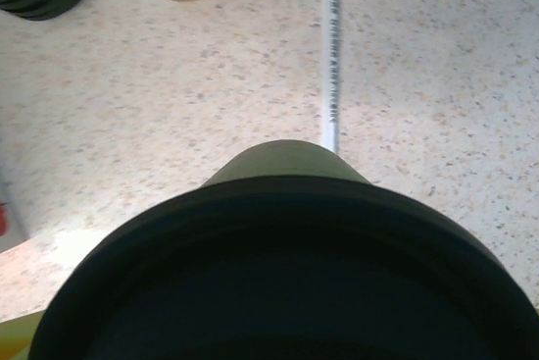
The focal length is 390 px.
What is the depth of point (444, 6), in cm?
27.4
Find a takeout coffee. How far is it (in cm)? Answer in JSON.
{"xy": [292, 295], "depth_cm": 4.8}
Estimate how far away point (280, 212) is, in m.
0.053
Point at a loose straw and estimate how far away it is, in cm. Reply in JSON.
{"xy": [330, 60], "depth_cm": 28.5}
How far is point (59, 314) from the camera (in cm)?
6.0
